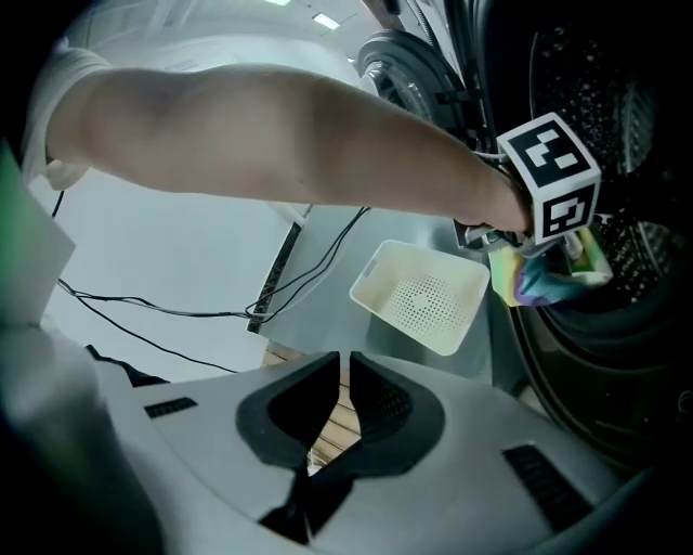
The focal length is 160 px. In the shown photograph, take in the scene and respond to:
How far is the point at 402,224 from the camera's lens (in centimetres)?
83.3

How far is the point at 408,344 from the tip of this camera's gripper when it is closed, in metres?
0.534

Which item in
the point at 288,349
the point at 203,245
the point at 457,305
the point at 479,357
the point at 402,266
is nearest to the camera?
the point at 479,357

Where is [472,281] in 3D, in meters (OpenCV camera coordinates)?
(0.376, 0.022, 0.426)

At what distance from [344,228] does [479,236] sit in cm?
96.5

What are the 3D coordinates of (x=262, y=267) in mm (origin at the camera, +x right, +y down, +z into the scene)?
(-614, -49, 1085)

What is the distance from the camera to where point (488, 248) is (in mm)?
174

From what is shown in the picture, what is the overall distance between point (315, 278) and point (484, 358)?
91.0 centimetres

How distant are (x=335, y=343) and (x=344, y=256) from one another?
484 mm

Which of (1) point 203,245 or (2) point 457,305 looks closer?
(2) point 457,305

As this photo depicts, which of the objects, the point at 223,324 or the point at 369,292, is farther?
the point at 223,324

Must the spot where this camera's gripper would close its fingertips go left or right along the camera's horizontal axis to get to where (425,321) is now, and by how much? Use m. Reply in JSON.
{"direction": "right", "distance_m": 0.283}

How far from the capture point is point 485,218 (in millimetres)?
130

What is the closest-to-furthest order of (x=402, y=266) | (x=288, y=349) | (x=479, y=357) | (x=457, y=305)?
(x=479, y=357) → (x=457, y=305) → (x=402, y=266) → (x=288, y=349)

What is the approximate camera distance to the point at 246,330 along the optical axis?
0.946 m

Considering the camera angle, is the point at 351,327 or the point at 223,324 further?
the point at 223,324

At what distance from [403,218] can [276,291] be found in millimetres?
990

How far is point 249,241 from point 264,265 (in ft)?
0.651

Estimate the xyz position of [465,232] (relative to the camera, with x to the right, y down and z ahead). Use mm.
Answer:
(144, -51, 174)

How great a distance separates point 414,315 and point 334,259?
0.586 metres

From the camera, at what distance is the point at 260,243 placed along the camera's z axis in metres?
1.079

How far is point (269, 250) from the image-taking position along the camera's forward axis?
1131 millimetres

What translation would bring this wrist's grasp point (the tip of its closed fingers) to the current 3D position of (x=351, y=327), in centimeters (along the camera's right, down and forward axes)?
(1.9, 18.8, 60.3)

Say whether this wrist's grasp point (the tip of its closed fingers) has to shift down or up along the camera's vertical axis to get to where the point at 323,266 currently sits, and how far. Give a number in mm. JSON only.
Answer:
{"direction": "up", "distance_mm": 103}

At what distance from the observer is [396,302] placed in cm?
63.0

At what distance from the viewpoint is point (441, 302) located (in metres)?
0.546

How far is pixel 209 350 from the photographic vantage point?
73.5 cm
